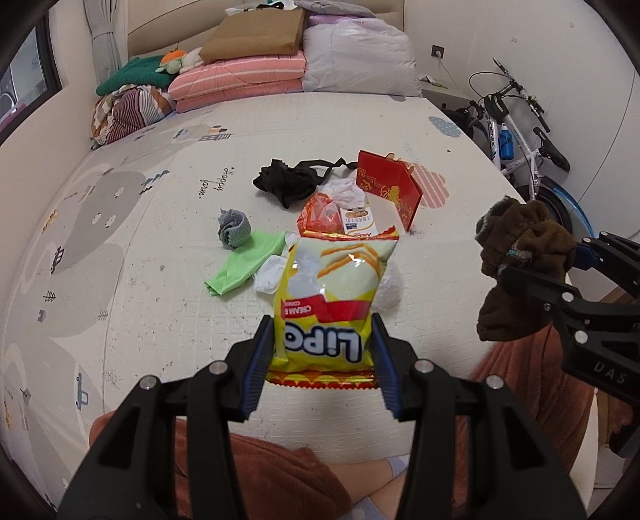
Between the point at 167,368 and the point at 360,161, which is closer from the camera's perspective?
the point at 167,368

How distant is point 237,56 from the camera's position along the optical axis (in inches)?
27.42

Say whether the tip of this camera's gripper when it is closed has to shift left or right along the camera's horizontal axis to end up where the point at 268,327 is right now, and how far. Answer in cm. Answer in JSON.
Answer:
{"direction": "left", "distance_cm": 2.3}

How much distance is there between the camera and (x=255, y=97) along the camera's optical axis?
812 mm

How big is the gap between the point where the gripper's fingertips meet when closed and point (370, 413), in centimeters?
21.6

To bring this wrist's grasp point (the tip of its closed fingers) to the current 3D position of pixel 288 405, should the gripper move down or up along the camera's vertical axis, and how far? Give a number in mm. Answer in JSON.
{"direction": "down", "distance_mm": 149}

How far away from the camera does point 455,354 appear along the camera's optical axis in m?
0.294

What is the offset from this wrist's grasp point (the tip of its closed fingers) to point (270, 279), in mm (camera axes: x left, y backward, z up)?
(70, -198, 8)

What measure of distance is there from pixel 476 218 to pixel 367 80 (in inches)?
28.91

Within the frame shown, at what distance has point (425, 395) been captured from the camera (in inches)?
2.38

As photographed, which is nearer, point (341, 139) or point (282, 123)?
point (341, 139)

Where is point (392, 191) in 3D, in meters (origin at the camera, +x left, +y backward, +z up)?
(-0.133, -0.436, 0.128)

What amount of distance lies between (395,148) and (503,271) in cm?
54.9

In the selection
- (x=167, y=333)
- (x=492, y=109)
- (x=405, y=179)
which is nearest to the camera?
(x=167, y=333)

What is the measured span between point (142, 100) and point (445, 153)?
1.240 m

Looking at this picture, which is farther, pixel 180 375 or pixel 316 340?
pixel 180 375

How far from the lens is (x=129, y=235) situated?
0.398 metres

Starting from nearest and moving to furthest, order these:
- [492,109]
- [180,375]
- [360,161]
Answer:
1. [180,375]
2. [360,161]
3. [492,109]

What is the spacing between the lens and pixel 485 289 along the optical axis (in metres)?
0.340

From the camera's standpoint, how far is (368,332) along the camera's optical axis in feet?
0.330

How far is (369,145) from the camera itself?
575 mm

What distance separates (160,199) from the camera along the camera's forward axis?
17.52 inches

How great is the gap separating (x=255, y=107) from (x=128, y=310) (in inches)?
30.63

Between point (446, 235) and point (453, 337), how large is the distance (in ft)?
0.606

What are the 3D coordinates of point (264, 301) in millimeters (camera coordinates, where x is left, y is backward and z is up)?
(82, -341, -59)

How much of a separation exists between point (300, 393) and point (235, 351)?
23.4 cm

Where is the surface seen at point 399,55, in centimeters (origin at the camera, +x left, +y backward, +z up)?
(-31.4, -70.2, 82.7)
